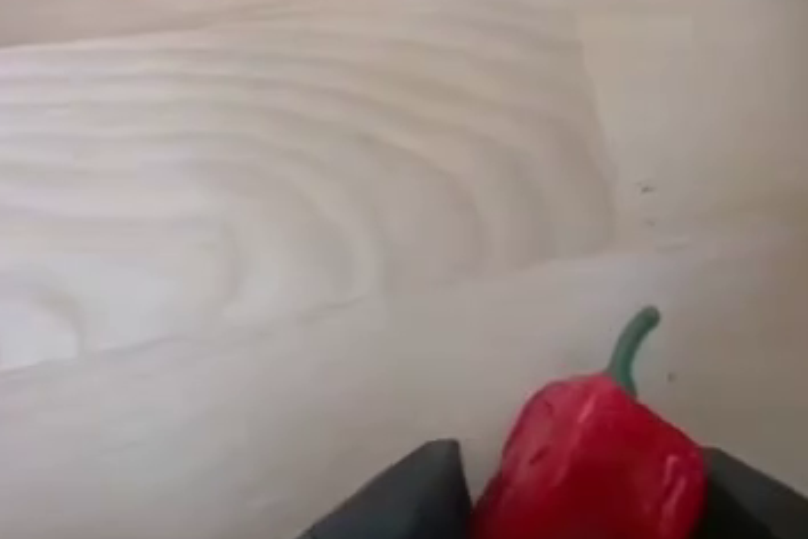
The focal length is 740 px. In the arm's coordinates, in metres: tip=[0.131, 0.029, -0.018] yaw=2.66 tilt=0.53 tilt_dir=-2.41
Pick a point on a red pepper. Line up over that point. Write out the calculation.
Red pepper: pixel (585, 515)
Spot straight below the gripper: (577, 468)
Offset right in the image ≈ -0.006 m
Offset up in the image ≈ -0.004 m
Image right, in the arm's axes = (cos(yaw), sin(yaw)) = (cos(2.66), sin(2.66)) = (-0.886, 0.463)
Image up, in the arm's axes = (-sin(yaw), cos(yaw)) = (-0.463, -0.886)
Move = offset right · image right + offset up · image up = -0.006 · (-0.886, 0.463) + (-0.004) · (-0.463, -0.886) = (0.007, 0.001) m
New position = tip + move = (0.131, 0.029) + (0.007, 0.001) = (0.138, 0.030) m
Distance to move = √(0.007² + 0.001²) = 0.007 m
Lined up to begin with (within 0.02 m)? 0.007 < 0.02, so yes
